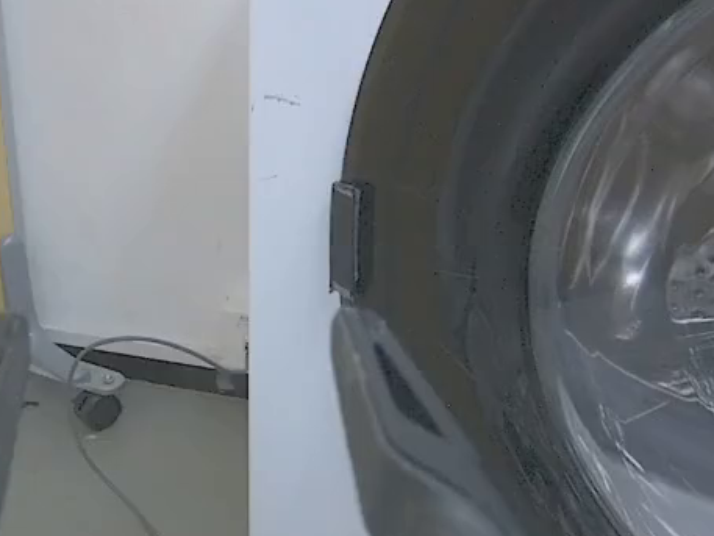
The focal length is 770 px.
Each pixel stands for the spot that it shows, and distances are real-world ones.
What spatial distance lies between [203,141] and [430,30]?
2.139 ft

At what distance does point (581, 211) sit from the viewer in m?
0.44

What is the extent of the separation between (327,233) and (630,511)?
0.24 meters

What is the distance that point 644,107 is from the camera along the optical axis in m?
0.41

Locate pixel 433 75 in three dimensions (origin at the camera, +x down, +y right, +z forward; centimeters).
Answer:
(-8.9, 3.4, 37.2)

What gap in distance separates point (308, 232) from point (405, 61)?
0.365 ft

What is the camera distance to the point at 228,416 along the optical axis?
1086 millimetres

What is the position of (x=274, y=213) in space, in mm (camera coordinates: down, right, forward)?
(-31, -48, 436)

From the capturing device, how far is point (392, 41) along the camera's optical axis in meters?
0.37

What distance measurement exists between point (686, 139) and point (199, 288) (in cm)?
75.1

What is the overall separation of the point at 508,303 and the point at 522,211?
5.1 cm

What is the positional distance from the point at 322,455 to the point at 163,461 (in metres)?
0.56

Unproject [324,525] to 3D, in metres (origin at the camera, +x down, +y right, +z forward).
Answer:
(0.173, -0.023, 0.516)

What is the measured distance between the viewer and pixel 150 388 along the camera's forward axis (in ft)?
3.79

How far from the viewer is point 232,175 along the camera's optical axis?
982 mm

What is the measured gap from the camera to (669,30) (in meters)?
0.39

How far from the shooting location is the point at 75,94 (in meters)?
0.98

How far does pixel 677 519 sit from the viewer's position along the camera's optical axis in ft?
1.57
